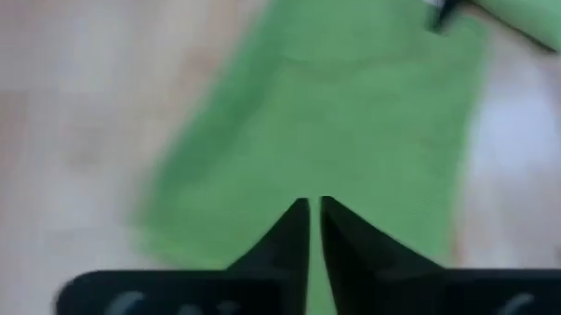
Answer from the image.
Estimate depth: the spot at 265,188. ~20.1 cm
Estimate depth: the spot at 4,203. ~16.8 cm
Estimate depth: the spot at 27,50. ~19.7 cm
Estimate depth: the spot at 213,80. ~21.8 cm
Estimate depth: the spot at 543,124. ~27.2 cm
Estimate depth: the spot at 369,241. ~7.0 cm
